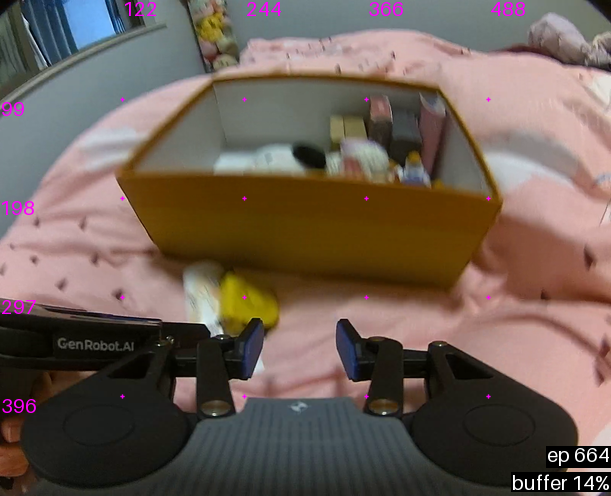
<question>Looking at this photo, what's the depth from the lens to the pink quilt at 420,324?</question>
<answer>It's roughly 213 millimetres from the lens.</answer>
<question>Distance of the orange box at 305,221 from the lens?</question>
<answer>202 millimetres from the camera.</answer>
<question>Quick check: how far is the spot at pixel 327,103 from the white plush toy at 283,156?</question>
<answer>Best guess: 130 millimetres.</answer>
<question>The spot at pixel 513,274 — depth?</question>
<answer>The camera is 201 millimetres from the spot at pixel 513,274.</answer>
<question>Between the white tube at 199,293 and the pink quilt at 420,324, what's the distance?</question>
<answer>It comes to 189 millimetres.</answer>
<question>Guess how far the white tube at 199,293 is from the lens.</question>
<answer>Estimated at 243 millimetres.</answer>
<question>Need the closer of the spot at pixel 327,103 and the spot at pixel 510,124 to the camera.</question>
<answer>The spot at pixel 510,124, by the look of it.</answer>
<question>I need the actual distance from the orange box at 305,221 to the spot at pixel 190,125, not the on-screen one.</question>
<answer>Somewhere around 209 millimetres.</answer>
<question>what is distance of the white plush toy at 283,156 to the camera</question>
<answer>Close to 257 millimetres.</answer>
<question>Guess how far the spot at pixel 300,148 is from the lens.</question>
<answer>256 millimetres.</answer>
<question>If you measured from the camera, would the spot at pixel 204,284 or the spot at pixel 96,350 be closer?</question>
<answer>Going with the spot at pixel 96,350.</answer>
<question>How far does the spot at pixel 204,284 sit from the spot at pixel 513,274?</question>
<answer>They're about 280 millimetres apart.</answer>
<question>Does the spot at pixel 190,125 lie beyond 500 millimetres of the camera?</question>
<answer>No.</answer>
